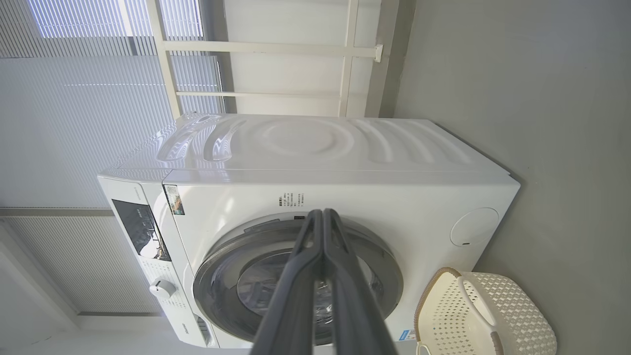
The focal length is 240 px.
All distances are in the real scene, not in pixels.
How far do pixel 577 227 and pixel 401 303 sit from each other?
0.403 m

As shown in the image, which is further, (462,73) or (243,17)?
(243,17)

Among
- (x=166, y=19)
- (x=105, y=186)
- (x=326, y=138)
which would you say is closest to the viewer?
(x=105, y=186)

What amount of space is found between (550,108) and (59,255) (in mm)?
2453

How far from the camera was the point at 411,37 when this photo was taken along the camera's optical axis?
90.6 centimetres

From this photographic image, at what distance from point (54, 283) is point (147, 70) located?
5.924 ft

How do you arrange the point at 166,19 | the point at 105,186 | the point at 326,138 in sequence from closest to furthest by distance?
1. the point at 105,186
2. the point at 326,138
3. the point at 166,19

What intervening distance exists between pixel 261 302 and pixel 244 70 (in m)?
0.903

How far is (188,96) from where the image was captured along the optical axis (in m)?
1.046

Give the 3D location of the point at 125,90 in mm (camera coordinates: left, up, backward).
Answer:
(866, 389, -1040)

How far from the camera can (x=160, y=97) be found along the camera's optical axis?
3.485ft

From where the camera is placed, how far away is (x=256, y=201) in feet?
1.386

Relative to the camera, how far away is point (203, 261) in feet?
1.602

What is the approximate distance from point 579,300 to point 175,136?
81.8cm

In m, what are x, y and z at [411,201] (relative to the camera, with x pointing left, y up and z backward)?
(-0.173, -0.046, -0.439)

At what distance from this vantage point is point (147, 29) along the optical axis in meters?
0.936

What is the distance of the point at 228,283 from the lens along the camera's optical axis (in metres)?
0.486

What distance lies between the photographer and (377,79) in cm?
101.4

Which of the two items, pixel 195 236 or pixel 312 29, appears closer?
pixel 195 236

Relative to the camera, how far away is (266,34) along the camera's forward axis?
979mm

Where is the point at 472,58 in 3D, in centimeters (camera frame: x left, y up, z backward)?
(-39.5, 30.3, -60.0)

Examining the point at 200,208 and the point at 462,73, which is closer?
the point at 200,208

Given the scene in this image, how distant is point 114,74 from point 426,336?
4.952 ft
